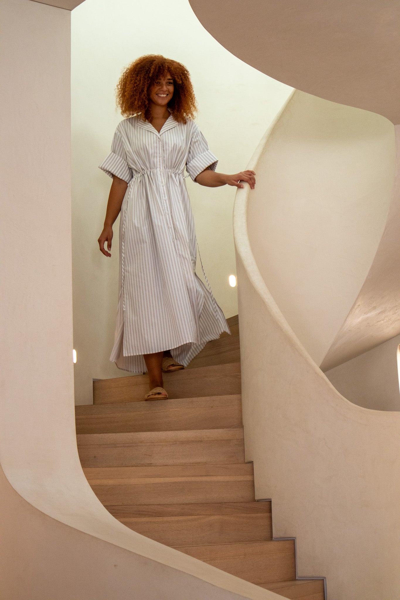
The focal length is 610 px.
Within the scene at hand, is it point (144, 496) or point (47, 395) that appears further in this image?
point (144, 496)

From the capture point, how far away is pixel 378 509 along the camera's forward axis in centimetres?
244

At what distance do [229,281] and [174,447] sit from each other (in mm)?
1968

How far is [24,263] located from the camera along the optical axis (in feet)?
5.68

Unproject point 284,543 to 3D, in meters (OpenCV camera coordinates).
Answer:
(0.34, 0.98, 2.45)

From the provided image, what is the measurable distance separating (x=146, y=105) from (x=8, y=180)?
1807 mm

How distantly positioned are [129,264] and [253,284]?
0.74 metres

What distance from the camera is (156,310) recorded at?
315 centimetres

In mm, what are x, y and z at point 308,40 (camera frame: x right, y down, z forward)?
(356, -851, 1995)

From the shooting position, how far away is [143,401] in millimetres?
3211

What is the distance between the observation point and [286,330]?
8.78 ft

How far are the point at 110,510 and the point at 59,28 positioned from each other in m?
1.74

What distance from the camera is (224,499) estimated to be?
253cm

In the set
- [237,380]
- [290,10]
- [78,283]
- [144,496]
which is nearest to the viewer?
[290,10]

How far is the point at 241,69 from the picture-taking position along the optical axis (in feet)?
15.5

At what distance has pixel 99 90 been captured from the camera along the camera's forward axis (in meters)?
4.40

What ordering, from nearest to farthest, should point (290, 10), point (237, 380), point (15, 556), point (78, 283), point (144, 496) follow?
point (15, 556), point (290, 10), point (144, 496), point (237, 380), point (78, 283)

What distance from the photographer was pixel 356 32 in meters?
1.95

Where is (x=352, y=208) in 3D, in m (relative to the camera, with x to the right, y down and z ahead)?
(0.89, -0.54, 3.54)

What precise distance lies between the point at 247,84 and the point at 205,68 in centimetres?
35

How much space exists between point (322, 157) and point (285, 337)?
1.46 m

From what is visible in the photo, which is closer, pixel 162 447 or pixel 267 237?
pixel 162 447
